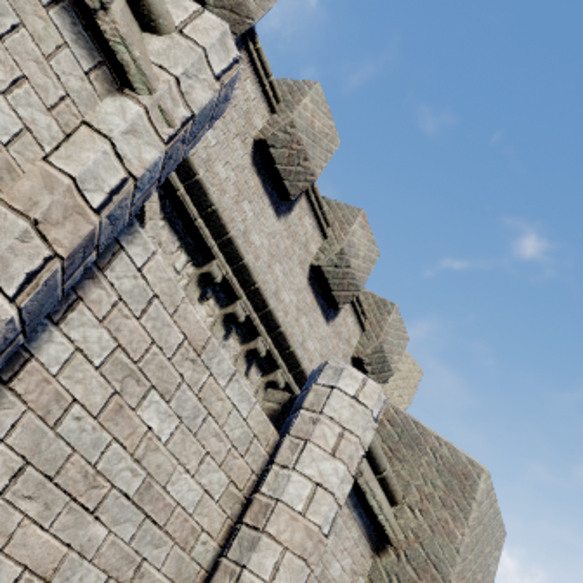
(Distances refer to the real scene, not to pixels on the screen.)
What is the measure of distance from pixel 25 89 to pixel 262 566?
315 cm

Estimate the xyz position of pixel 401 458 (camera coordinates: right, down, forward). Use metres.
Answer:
(1.05, 1.65, 5.69)

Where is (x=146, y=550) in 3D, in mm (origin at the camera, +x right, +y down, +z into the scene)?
(-883, 1566, 3244)

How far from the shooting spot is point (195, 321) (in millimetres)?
3452

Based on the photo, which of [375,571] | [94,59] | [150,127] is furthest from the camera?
[375,571]

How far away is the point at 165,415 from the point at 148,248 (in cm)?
102

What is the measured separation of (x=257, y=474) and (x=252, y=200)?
21.1 feet

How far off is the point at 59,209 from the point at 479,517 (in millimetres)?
4728

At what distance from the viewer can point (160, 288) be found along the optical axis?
3178 millimetres

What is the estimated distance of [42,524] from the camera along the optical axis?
8.58 ft

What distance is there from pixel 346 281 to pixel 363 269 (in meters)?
0.63

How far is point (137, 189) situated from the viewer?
2380mm

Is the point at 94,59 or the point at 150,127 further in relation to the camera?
the point at 150,127

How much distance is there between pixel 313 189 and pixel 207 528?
28.8 ft

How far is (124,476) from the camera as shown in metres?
3.05

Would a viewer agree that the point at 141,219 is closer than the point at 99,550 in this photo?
No

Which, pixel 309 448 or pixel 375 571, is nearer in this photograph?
pixel 309 448

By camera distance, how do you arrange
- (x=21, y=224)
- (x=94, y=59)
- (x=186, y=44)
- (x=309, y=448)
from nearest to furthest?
(x=21, y=224) < (x=94, y=59) < (x=186, y=44) < (x=309, y=448)

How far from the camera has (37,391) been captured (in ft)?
8.33

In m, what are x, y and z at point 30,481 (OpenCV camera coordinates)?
(-1.28, 0.93, 2.54)

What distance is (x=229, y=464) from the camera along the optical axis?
3.87 meters

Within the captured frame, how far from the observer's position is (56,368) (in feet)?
8.59

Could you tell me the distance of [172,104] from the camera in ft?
7.99
